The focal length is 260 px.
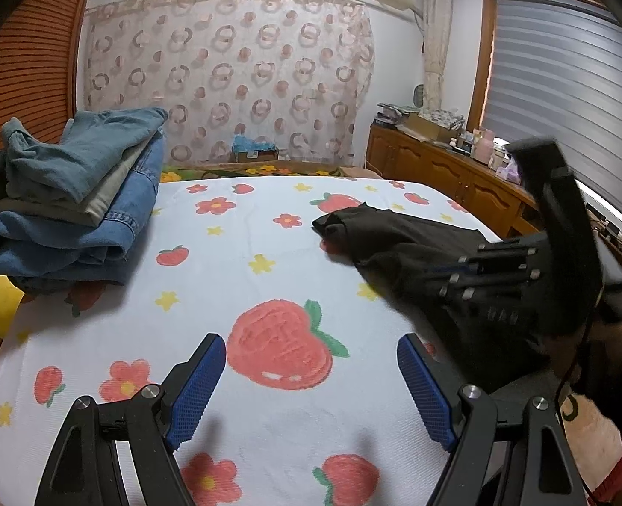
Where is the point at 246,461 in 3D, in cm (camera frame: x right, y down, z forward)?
(-3.4, 10.5, 10.1)

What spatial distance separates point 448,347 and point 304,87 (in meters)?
2.08

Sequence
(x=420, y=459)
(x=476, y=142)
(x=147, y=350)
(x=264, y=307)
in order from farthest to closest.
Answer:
(x=476, y=142)
(x=264, y=307)
(x=147, y=350)
(x=420, y=459)

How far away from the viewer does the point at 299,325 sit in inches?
7.39

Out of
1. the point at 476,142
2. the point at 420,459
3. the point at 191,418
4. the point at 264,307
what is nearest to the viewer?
the point at 191,418

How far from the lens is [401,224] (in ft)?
0.88

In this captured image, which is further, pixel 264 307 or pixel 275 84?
pixel 275 84

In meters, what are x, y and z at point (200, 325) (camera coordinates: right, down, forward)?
(-0.079, 0.051, 0.172)

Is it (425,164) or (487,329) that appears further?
(425,164)

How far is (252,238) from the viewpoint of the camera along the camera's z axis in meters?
0.28

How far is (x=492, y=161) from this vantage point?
1322mm

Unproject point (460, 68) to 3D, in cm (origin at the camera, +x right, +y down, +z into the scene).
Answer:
(116.4, -149.0, 146.1)

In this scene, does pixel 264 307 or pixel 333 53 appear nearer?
pixel 264 307

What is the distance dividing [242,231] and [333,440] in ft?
0.74

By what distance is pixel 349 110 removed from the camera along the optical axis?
6.354ft

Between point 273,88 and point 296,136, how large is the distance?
1.438ft

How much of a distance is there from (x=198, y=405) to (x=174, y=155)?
2118 millimetres

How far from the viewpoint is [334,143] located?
2.07m

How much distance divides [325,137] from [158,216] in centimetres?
197.8

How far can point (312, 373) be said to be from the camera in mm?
155

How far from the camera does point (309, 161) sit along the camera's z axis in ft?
6.89

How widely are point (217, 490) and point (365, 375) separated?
0.12m

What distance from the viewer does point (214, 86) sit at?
5.114 ft
